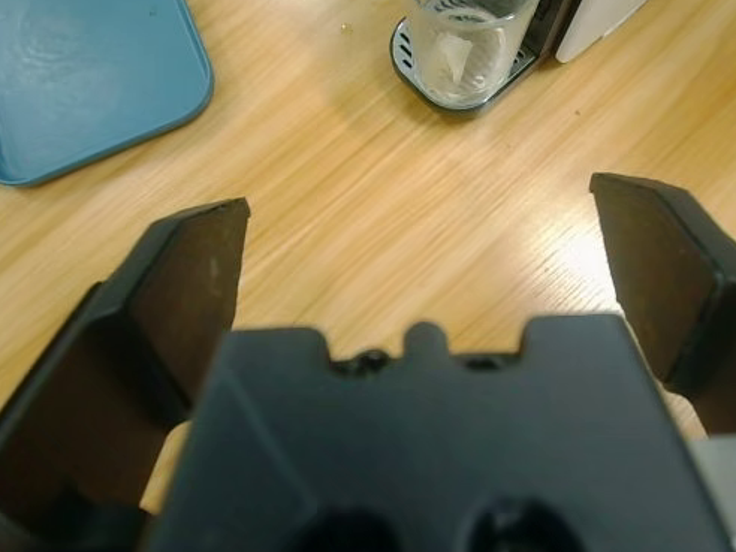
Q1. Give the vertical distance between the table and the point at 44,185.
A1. 0.0 inches.

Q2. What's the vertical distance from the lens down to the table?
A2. 11.5 inches.

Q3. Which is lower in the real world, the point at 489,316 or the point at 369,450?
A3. The point at 489,316.

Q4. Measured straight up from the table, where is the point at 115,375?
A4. 8.5 inches.

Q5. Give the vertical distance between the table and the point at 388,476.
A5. 9.7 inches.

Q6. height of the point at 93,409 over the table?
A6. 8.7 inches.

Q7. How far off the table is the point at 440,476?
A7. 9.7 inches.

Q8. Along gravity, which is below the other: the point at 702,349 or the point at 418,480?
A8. The point at 702,349.

